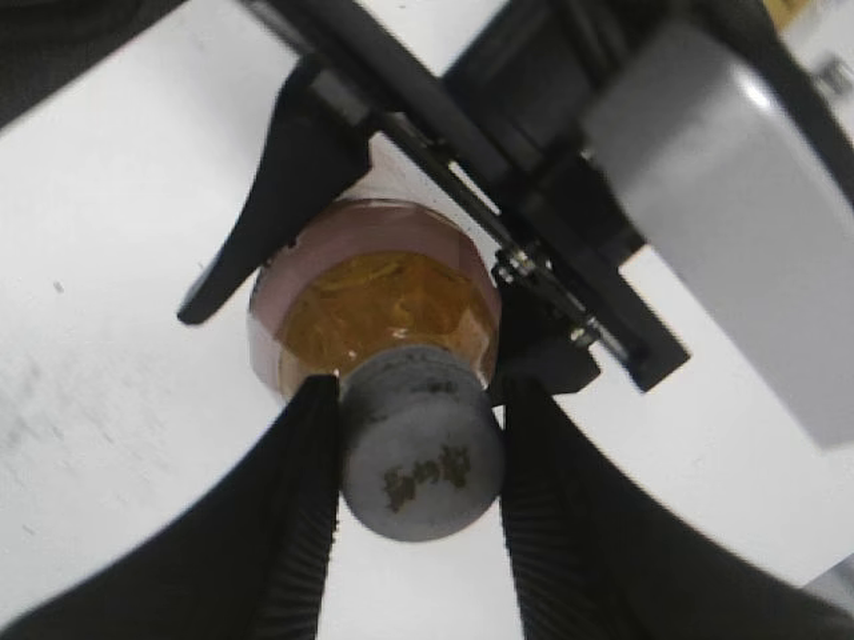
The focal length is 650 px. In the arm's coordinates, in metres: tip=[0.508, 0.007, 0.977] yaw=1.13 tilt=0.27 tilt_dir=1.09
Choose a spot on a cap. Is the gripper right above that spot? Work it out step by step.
Cap: pixel (420, 460)
Going straight down, the gripper lands at: (423, 432)
Error right in the picture ≈ -0.005 m
Error up in the picture ≈ 0.005 m, ignoring height (the point only appears below the landing spot because of the viewpoint)
Picture right, in the arm's axes = (cos(yaw), sin(yaw)) = (cos(1.13), sin(1.13)) = (0.427, 0.904)
Picture up, in the arm's axes = (-sin(yaw), cos(yaw)) = (-0.904, 0.427)
Move = error right · picture right + error up · picture up = -0.005 · (0.427, 0.904) + 0.005 · (-0.904, 0.427) = (-0.007, -0.002) m
Goal = tip + move = (0.508, 0.007) + (-0.007, -0.002) = (0.501, 0.005) m
Length of the move = √((-0.007)² + (-0.002)²) = 0.007 m
Lined up (within 0.02 m)? 0.007 < 0.02, so yes
